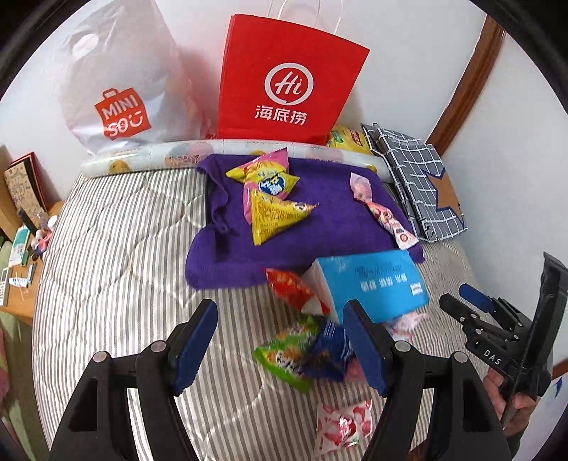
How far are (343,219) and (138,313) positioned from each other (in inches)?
12.96

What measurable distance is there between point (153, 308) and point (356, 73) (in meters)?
0.468

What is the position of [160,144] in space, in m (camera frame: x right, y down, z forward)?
(-0.197, -0.169, 0.293)

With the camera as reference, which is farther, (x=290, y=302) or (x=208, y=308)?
(x=290, y=302)

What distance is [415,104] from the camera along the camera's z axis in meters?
0.454

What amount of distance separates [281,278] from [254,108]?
0.303 meters

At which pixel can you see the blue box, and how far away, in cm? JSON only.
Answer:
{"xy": [376, 284], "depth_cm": 22.7}

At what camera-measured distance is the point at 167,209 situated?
0.287 metres

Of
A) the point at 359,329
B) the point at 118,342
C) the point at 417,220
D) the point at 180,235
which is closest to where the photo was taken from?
the point at 359,329

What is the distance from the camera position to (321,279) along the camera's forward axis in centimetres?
22.5

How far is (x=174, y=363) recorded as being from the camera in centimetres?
6.5

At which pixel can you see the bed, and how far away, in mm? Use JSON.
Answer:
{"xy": [117, 248], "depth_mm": 235}

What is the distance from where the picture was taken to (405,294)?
0.230 metres

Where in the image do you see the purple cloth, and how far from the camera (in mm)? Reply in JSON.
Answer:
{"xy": [320, 227], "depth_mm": 330}

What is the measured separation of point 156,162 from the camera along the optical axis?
0.300m

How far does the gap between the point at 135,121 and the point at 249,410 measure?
42.5 centimetres

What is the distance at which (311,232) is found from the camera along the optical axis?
1.049 ft

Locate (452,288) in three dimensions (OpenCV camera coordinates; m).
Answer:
(0.360, 0.087, 0.345)

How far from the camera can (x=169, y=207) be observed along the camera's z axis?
0.955 feet

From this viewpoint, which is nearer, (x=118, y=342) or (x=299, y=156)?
(x=118, y=342)
